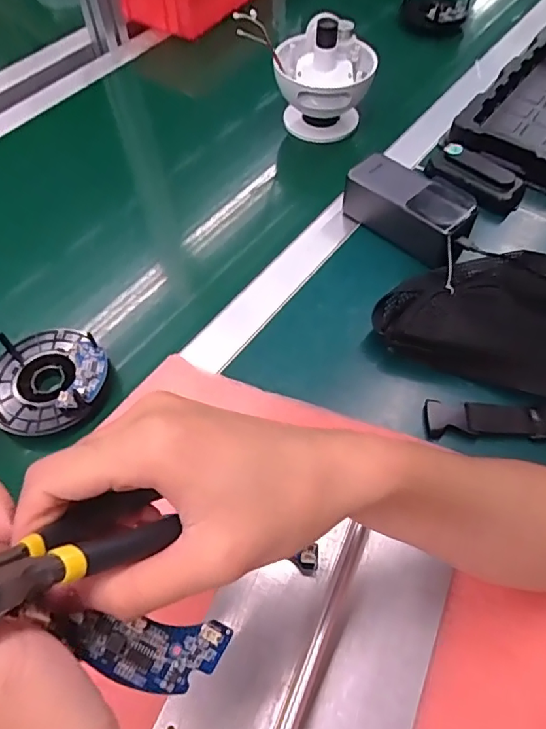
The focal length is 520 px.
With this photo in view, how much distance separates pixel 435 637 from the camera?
1.078 feet

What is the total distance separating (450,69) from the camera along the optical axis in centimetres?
91.6

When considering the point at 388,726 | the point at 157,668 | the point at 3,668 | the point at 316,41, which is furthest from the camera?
the point at 316,41

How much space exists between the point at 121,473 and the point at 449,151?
0.560 metres

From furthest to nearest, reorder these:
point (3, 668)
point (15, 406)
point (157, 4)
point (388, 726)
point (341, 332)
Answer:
point (157, 4)
point (341, 332)
point (15, 406)
point (388, 726)
point (3, 668)

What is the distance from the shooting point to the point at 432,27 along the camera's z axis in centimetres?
78.6

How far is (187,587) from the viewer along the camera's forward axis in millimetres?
172

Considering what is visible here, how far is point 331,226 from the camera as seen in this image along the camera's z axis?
58.1cm

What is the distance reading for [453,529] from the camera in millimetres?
253

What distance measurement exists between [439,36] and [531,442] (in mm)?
698

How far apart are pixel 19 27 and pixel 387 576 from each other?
145.9 cm

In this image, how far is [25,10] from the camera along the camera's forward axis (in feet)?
4.007

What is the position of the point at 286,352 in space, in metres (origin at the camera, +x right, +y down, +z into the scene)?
(0.012, -0.011, 0.475)

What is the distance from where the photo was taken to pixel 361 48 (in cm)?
62.5

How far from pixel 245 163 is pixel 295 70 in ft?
0.432

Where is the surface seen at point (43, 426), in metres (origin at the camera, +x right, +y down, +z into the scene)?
(-0.185, 0.050, 0.422)

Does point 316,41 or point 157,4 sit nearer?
point 316,41

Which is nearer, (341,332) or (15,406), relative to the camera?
(15,406)

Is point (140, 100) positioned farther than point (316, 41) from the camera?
Yes

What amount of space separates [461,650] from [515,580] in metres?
0.067

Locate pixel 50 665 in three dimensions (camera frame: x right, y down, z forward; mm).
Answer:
(-65, 87, 149)

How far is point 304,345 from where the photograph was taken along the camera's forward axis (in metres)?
0.485

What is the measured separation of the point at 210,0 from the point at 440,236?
541 millimetres
